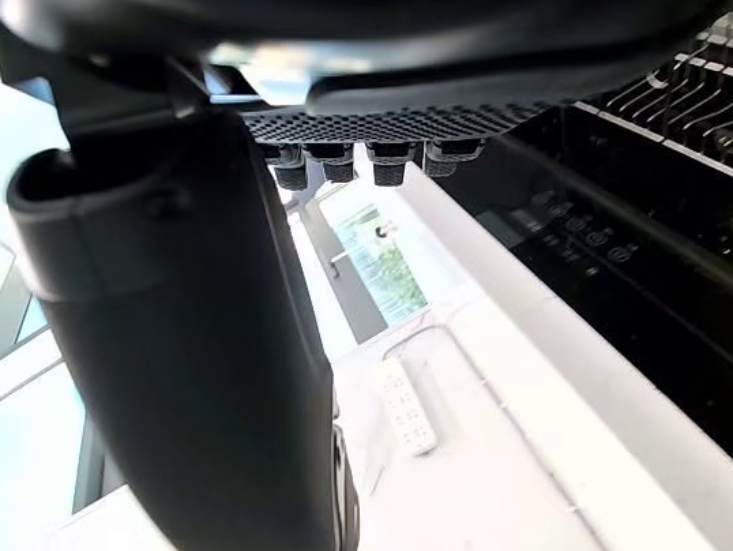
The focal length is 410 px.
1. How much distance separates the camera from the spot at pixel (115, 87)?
4.5 cm
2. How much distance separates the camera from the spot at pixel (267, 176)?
6.1 cm
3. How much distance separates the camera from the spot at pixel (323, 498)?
7.2 cm
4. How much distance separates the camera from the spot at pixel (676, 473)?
23.1 cm
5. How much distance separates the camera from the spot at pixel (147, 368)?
5.0 cm
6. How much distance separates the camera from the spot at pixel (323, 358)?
7.4 cm
